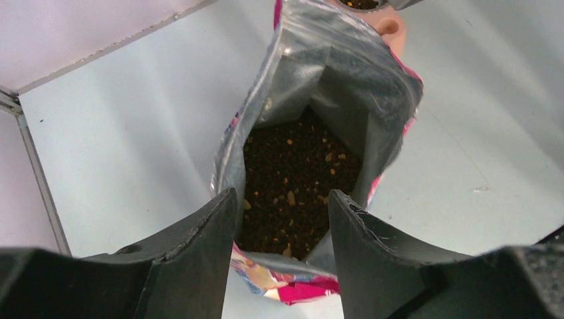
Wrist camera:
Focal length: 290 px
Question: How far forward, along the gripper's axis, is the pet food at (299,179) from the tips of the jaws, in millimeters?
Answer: 164

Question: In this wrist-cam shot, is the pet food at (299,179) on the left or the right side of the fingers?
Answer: right

